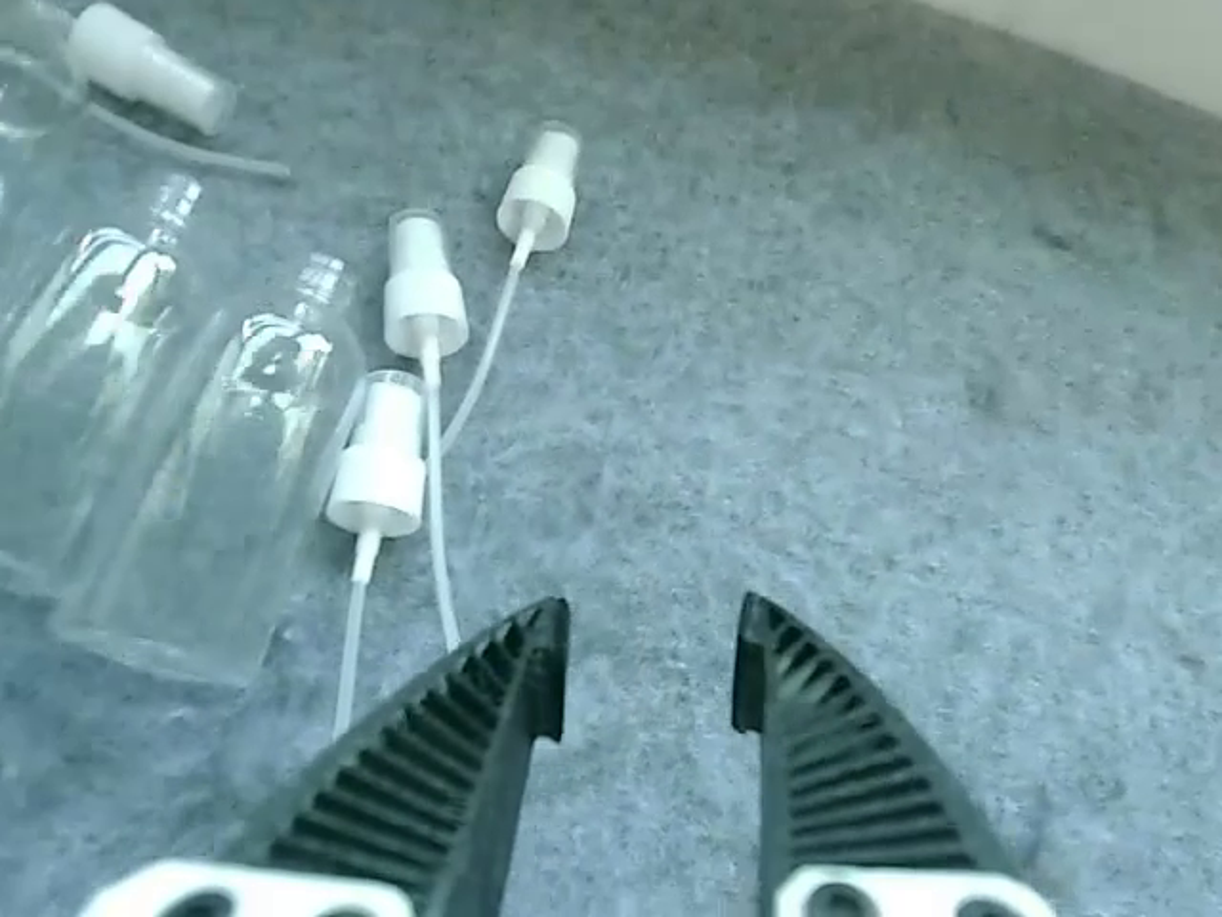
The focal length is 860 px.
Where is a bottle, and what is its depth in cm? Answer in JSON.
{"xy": [176, 597], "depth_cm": 20.8}
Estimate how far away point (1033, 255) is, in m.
0.354
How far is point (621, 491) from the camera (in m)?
0.253
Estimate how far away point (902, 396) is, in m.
0.301
